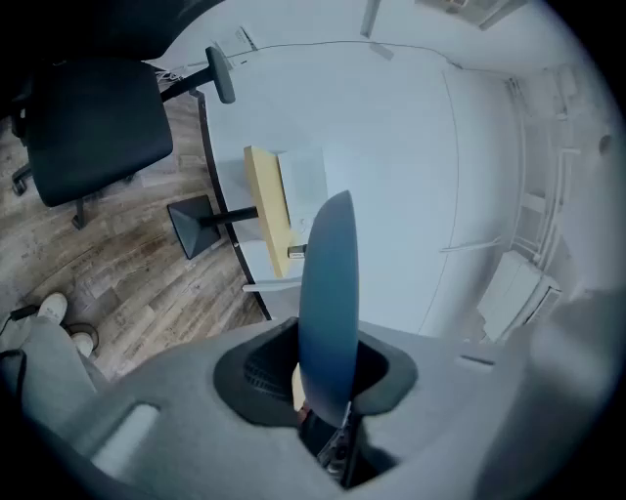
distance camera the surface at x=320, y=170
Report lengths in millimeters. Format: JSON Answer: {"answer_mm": 741}
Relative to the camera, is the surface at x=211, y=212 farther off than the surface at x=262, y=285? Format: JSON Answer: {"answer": false}
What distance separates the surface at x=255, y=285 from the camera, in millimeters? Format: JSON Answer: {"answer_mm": 1421}
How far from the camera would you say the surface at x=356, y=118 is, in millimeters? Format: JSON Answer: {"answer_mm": 827}
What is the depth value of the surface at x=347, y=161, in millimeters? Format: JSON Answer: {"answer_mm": 967}
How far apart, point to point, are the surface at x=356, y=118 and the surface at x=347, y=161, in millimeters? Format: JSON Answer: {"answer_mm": 328}
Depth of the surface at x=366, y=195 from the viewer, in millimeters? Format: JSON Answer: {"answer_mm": 1061}
